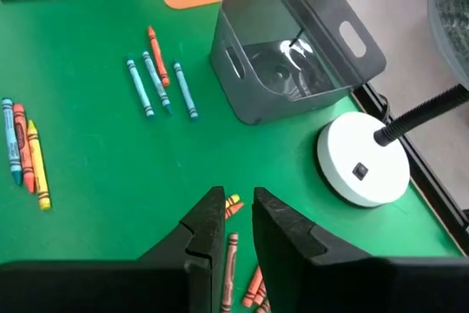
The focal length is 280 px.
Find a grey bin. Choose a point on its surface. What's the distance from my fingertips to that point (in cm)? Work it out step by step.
Where the fingertips would meet: at (244, 201), depth ≈ 10.9 cm
Grey bin: at (289, 68), depth ≈ 41.7 cm
Ahead = object depth - fingertip depth = 41.7 - 10.9 = 30.8 cm
Right of the fingertips ≈ 9.6 cm
Down from the fingertips ≈ -14.4 cm
Total distance = sqrt(ahead^2 + right^2 + down^2) = sqrt(30.8^2 + 9.6^2 + (-14.4)^2) = 35.3 cm
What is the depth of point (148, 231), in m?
0.276
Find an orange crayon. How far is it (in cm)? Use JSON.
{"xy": [21, 127], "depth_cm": 27.3}
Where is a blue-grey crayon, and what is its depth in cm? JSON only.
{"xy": [193, 111], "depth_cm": 33.4}
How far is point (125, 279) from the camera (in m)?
0.034
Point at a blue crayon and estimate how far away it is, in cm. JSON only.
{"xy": [7, 103], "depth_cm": 27.8}
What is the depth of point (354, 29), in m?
0.386
